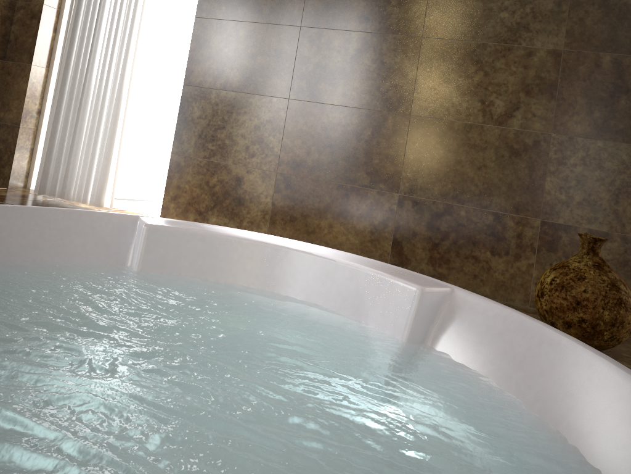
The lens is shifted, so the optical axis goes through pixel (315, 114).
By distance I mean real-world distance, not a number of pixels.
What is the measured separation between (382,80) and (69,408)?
1.89 metres

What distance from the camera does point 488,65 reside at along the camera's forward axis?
2313mm

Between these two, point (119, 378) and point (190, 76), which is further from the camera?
point (190, 76)

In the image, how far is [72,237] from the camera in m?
1.53

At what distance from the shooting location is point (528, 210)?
2.21 metres

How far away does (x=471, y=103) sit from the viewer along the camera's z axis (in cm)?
232

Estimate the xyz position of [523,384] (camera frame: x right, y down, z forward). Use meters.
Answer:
(0.42, 0.54, 1.06)

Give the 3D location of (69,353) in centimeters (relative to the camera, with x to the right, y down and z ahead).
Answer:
(-43, 42, 94)

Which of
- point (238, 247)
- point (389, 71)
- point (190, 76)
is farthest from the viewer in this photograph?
point (190, 76)

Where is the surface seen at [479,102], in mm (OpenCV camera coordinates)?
(712, -50, 2308)

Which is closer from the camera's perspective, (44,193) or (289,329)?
(289,329)

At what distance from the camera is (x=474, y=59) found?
2333 millimetres

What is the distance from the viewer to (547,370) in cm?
105

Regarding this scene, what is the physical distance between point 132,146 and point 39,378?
9.20 ft

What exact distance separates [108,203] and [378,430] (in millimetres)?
2280

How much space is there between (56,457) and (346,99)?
1.96 metres

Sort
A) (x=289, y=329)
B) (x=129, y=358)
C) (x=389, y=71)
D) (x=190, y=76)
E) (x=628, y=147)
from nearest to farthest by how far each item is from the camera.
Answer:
(x=129, y=358), (x=289, y=329), (x=628, y=147), (x=389, y=71), (x=190, y=76)

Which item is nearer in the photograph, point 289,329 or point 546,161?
point 289,329

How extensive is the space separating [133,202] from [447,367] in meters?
2.68

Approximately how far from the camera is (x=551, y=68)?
2.24 m

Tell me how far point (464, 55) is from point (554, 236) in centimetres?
84

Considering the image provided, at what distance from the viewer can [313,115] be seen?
2.52 meters

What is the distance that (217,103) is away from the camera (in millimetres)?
2678
